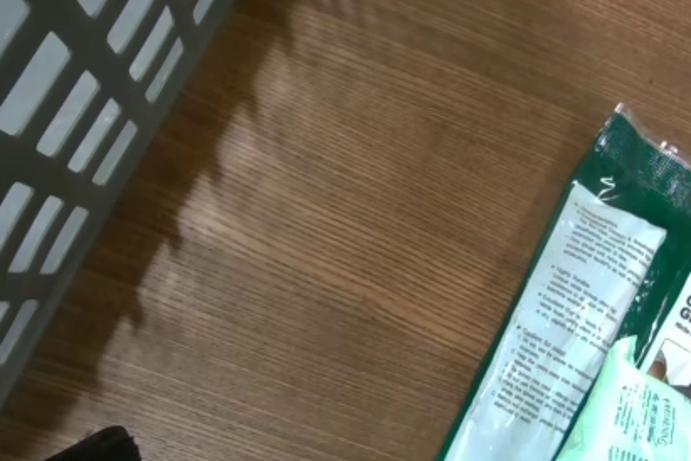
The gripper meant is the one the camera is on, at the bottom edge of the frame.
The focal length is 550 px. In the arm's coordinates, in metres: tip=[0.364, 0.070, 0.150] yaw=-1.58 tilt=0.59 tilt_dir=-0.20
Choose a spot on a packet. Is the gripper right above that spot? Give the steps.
Packet: at (666, 268)
Where the gripper would land: (377, 378)
Gap right in the picture ≈ 0.140 m
Gap up in the picture ≈ 0.055 m
Picture right, in the arm's axes = (cos(yaw), sin(yaw)) = (cos(-1.58), sin(-1.58)) = (-0.009, -1.000)
Picture up, in the arm's axes = (-sin(yaw), cos(yaw)) = (1.000, -0.009)
Move = gap right × picture right + gap up × picture up = 0.140 × (-0.009, -1.000) + 0.055 × (1.000, -0.009) = (0.054, -0.140) m
Goal = tip + move = (0.364, 0.070) + (0.054, -0.140) = (0.418, -0.070) m
Distance to move = √(0.054² + (-0.140)²) = 0.150 m
Lined up (within 0.02 m)? 0.150 ≥ 0.02, so no
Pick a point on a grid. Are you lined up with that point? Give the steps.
Grid: at (46, 49)
Where the gripper would land: (377, 378)
Gap right in the picture ≈ -0.090 m
Gap up in the picture ≈ 0.090 m
Picture right, in the arm's axes = (cos(yaw), sin(yaw)) = (cos(-1.58), sin(-1.58)) = (-0.009, -1.000)
Picture up, in the arm's axes = (-sin(yaw), cos(yaw)) = (1.000, -0.009)
Move = gap right × picture right + gap up × picture up = -0.090 × (-0.009, -1.000) + 0.090 × (1.000, -0.009) = (0.091, 0.089) m
Goal = tip + move = (0.364, 0.070) + (0.091, 0.089) = (0.455, 0.159) m
Distance to move = √(0.091² + 0.089²) = 0.127 m
Lined up (within 0.02 m)? 0.127 ≥ 0.02, so no
